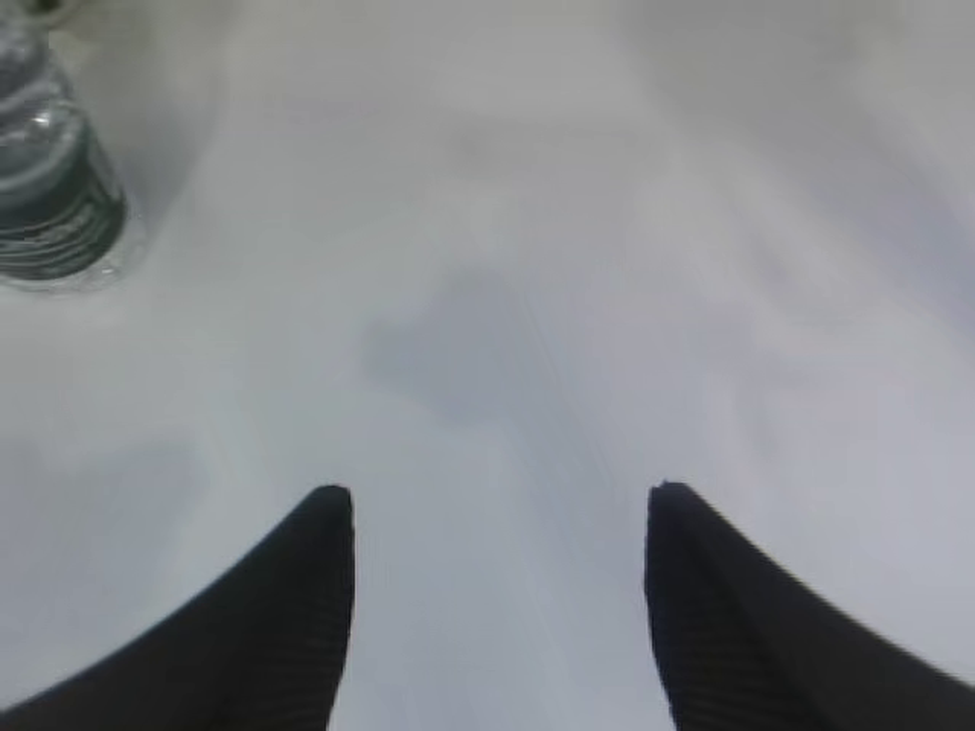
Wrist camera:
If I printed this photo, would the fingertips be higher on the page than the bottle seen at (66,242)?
No.
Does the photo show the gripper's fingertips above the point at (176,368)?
No.
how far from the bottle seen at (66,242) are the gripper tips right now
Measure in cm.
Straight-line range from the fingertips to the bottle seen at (66,242): 21.1 cm.
